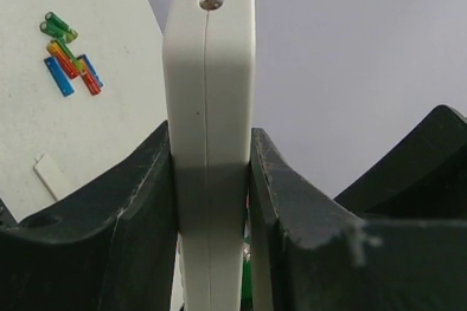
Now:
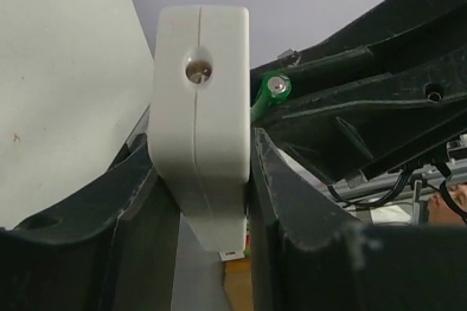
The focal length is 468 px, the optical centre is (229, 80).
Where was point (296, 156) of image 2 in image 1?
moved
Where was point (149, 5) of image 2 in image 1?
hidden
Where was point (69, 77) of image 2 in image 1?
hidden
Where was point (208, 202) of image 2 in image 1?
on the gripper
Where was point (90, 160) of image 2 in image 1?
hidden
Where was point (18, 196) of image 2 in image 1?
out of view
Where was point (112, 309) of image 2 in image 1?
on the gripper
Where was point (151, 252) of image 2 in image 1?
on the gripper
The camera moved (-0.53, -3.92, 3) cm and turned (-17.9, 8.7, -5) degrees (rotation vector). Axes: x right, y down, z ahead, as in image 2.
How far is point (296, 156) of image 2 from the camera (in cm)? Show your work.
In image 1: it moved, so can't triangulate
Estimated depth: about 19.7 cm
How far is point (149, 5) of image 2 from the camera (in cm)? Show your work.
In image 1: hidden, so can't triangulate
Estimated depth: about 81.6 cm
